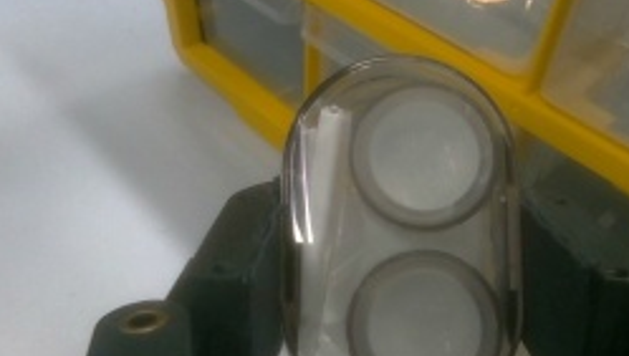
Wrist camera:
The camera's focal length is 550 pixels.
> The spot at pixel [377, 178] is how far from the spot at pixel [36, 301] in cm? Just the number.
24.8
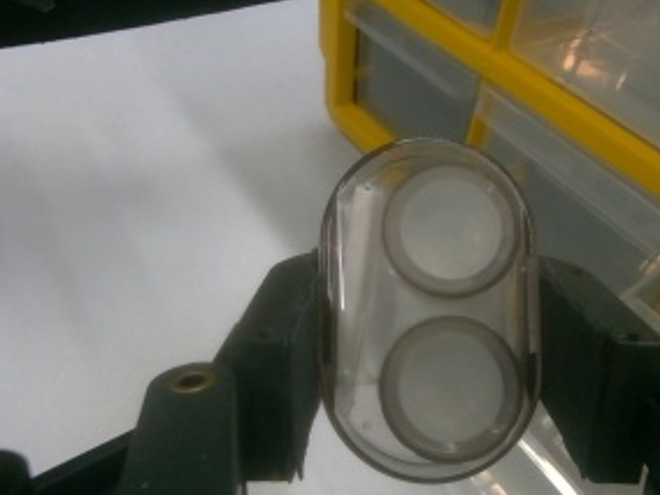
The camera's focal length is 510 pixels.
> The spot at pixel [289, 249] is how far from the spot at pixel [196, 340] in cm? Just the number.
7.7
